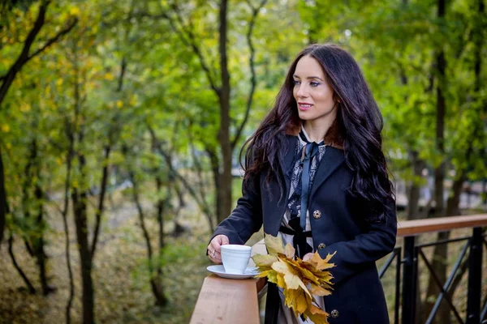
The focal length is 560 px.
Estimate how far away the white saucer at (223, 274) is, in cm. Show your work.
Opposite edges: (207, 270), (258, 274)
True size ≈ 18.9 cm
Size in pixels = √((258 - 207)² + (274 - 270)²) = 51 px
Depth = focal length · true size / size in pixels = 560 · 18.9 / 51 = 207.5 cm
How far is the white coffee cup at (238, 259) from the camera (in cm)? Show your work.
Opposite edges: (220, 255), (250, 255)
True size ≈ 10.8 cm
Size in pixels = 250 - 220 = 30 px
Depth = focal length · true size / size in pixels = 560 · 10.8 / 30 = 201.6 cm
